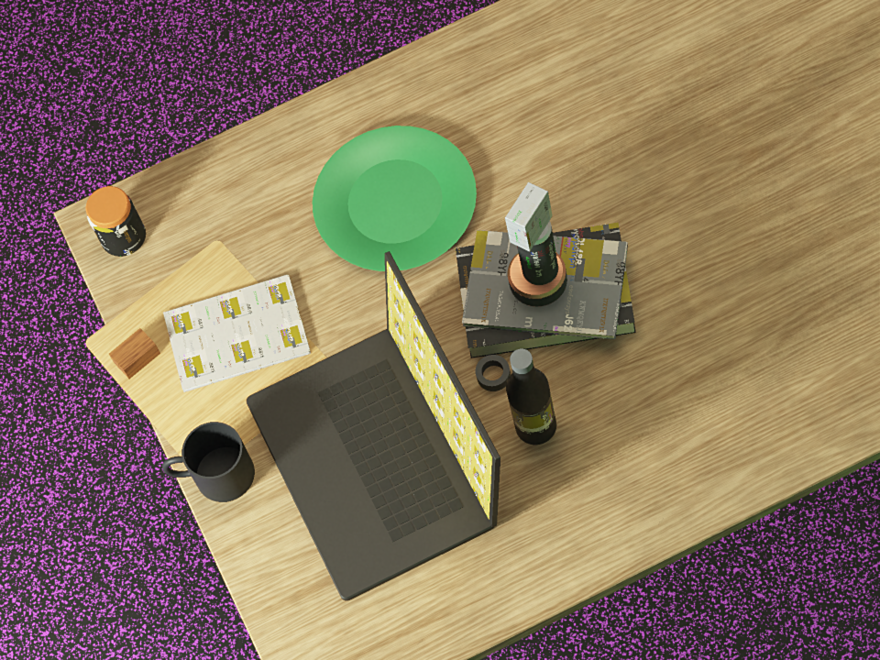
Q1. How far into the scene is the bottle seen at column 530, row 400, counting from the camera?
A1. about 10.8 ft

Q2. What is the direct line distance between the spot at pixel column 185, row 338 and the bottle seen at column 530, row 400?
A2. about 1.9 ft

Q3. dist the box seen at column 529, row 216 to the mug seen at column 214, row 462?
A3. about 2.0 ft

